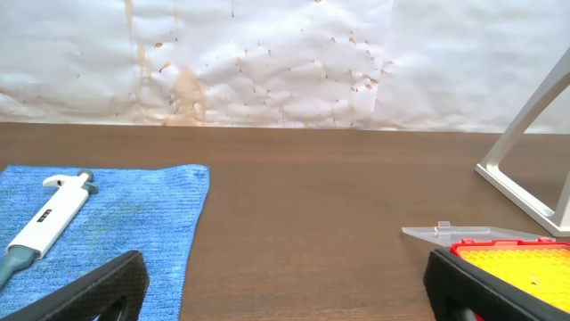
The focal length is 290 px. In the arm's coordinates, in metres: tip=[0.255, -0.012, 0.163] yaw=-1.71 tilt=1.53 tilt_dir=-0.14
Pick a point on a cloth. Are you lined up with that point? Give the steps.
Cloth: pixel (139, 217)
Spot straight below the gripper: below the image
Offset right in the image ≈ -0.175 m
Offset up in the image ≈ 0.200 m
Image right, in the arm's axes = (cos(yaw), sin(yaw)) = (cos(-1.71), sin(-1.71)) = (-0.139, -0.990)
Image up, in the arm's axes = (-sin(yaw), cos(yaw)) = (0.990, -0.139)
Move = offset right × image right + offset up × image up = -0.175 × (-0.139, -0.990) + 0.200 × (0.990, -0.139) = (0.222, 0.145) m
Goal = tip + move = (0.255, -0.012) + (0.222, 0.145) = (0.477, 0.133) m
Length of the move = √(0.222² + 0.145²) = 0.265 m
Lined up (within 0.02 m)? 0.265 ≥ 0.02, so no
